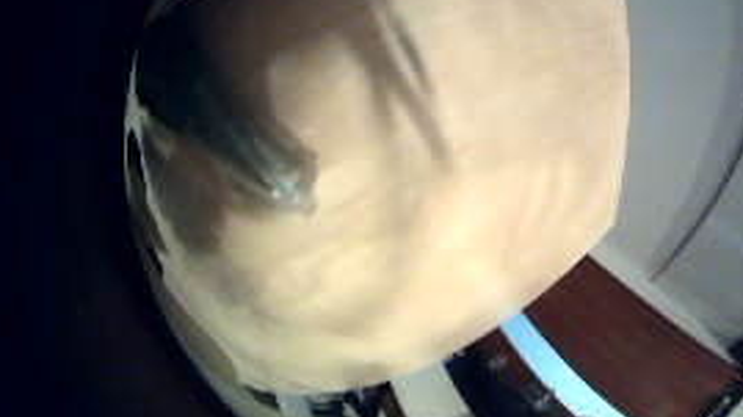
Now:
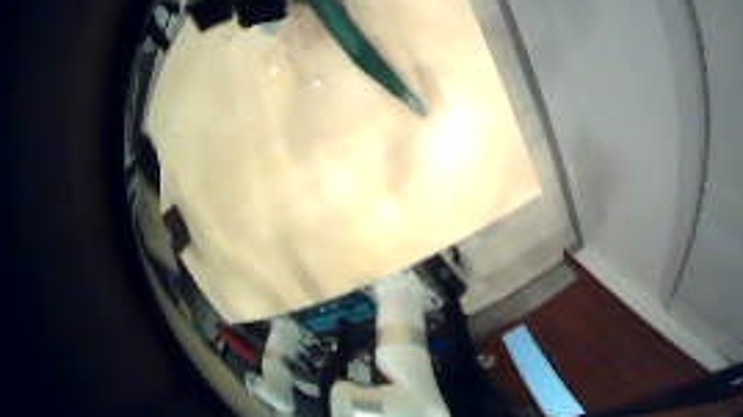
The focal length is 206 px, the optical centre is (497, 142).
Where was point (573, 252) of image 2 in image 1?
hidden
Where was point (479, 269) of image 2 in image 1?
hidden
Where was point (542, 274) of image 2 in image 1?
hidden
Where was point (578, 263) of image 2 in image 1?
hidden
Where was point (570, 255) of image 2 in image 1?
hidden
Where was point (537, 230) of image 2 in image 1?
hidden
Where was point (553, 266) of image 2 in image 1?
hidden
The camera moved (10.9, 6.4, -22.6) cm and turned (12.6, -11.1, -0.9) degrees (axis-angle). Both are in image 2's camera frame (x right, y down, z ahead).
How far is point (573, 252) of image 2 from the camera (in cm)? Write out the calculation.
In image 1: hidden, so can't triangulate
Depth: about 145.9 cm
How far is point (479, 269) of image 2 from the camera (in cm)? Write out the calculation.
In image 1: hidden, so can't triangulate
Depth: about 126.4 cm
